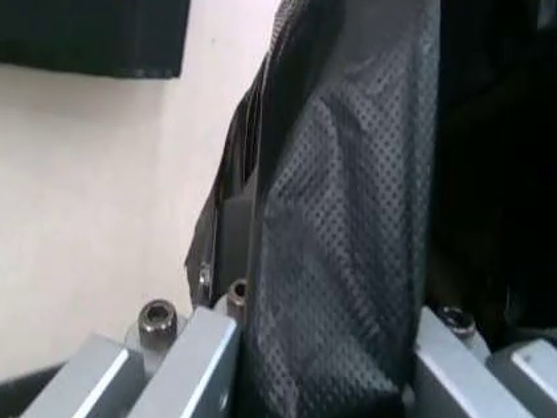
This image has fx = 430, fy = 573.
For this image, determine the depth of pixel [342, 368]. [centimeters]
Around 7 centimeters.
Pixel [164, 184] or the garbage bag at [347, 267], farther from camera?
Pixel [164, 184] sits farther back.
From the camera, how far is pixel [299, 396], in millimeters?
Approximately 76 millimeters.
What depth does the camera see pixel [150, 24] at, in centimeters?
Pixel [150, 24] sits about 46 centimeters away.
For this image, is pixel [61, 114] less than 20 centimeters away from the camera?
no
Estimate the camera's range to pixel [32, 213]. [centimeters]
It's 50 centimeters away.
